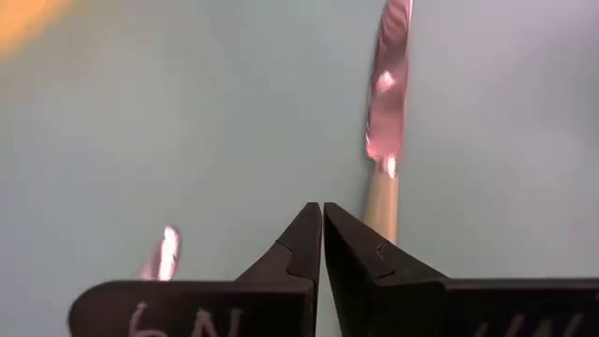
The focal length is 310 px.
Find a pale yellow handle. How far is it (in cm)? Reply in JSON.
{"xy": [384, 195], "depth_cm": 14.5}
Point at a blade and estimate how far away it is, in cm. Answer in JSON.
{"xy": [389, 66], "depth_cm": 16.4}
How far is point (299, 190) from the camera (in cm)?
15.8
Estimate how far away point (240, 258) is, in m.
0.15
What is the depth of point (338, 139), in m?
0.16
